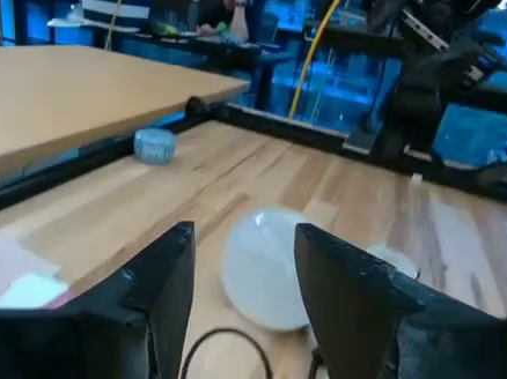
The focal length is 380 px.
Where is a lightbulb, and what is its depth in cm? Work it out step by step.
Position in the image: (264, 270)
Endpoints: (263, 327), (266, 208)
Apparent size = √((266 - 263)² + (327 - 208)²) = 119 px
True size ≈ 10.1 cm
Depth = focal length × true size / apparent size = 380 × 10.1 / 119 = 32.3 cm
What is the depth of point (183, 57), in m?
2.519
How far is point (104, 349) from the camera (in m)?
0.039
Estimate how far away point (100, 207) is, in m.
0.444
